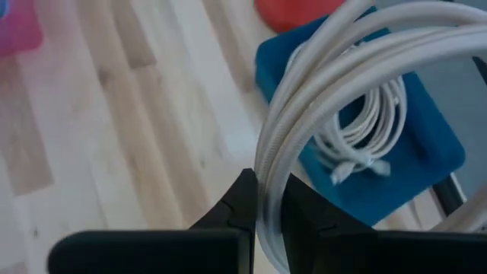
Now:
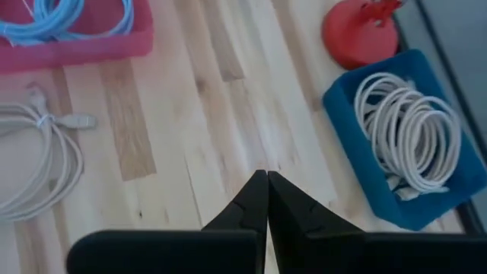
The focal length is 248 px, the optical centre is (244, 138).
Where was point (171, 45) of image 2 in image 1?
[66, 35]
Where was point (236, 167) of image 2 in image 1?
[150, 169]
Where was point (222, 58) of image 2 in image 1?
[129, 43]
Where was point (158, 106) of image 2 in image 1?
[53, 108]
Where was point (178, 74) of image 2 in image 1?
[76, 67]
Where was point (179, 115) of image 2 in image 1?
[79, 115]
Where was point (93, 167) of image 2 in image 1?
out of view
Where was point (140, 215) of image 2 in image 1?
[35, 234]
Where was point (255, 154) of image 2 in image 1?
[172, 152]
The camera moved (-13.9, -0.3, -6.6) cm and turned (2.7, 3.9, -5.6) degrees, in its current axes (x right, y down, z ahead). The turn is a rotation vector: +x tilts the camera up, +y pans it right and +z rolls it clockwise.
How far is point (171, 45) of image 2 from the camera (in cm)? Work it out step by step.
Match in image 1: (66, 35)
Lens distortion: small
Corrected for the turn = (66, 35) rotated by (-2.7, -3.9, 5.6) degrees = (54, 25)
Shift in x = 54 - 171 = -117 px
Pixels from centre = 54 - 244 = -190 px
Depth = (focal length · move right - pixels from centre · move ahead) / shift = (248 · (-13.9) - (-190) · (-6.6)) / (-117) = (-3447.2 - 1254) / (-117) = -4701.2 / (-117) = 40.2 cm
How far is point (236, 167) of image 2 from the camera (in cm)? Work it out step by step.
Match in image 1: (150, 169)
Lens distortion: small
Corrected for the turn = (150, 169) rotated by (-2.7, -3.9, 5.6) degrees = (126, 171)
Shift in x = 126 - 236 = -110 px
Pixels from centre = 126 - 244 = -118 px
Depth = (focal length · move right - pixels from centre · move ahead) / shift = (248 · (-13.9) - (-118) · (-6.6)) / (-110) = (-3447.2 - 778.8) / (-110) = -4226 / (-110) = 38.4 cm
